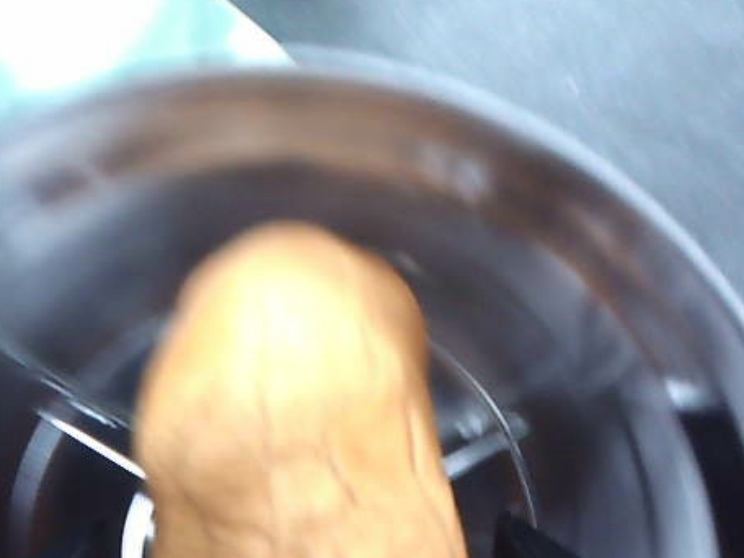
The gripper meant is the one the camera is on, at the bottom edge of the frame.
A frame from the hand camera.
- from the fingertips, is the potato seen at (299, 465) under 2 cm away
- No
